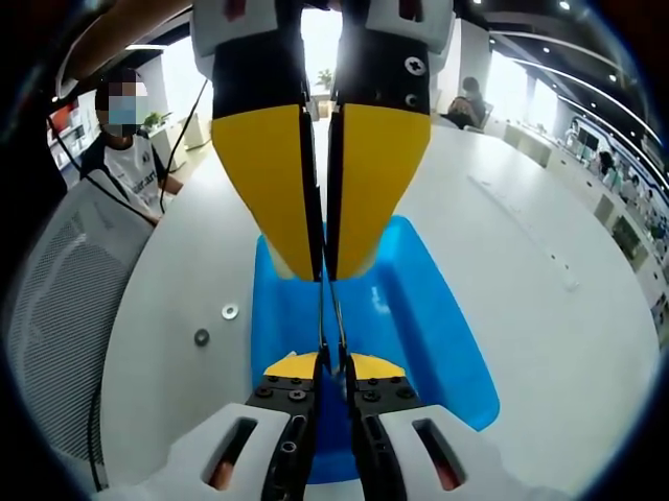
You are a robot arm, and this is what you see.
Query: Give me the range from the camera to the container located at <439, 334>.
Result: 0.130 m.
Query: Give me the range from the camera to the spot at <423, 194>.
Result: 0.305 m.
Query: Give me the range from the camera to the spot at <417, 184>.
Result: 0.327 m.
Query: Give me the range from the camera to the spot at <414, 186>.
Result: 0.321 m.
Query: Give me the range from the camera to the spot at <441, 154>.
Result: 0.441 m.
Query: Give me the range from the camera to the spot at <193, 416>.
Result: 0.105 m.
